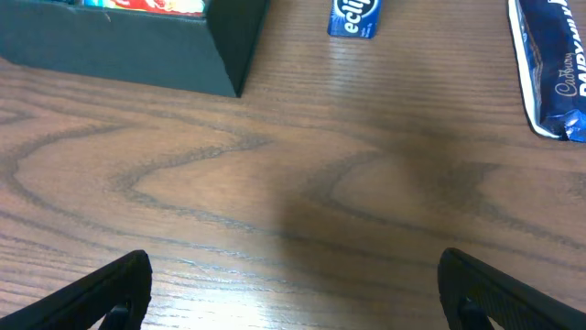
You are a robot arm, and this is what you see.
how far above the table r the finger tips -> ~9.6 cm
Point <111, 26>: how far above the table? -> ~6.3 cm
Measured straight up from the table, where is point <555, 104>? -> ~1.9 cm
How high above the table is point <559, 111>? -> ~2.0 cm
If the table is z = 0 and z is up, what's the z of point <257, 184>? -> ~0.0 cm
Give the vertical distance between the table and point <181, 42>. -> ~5.6 cm
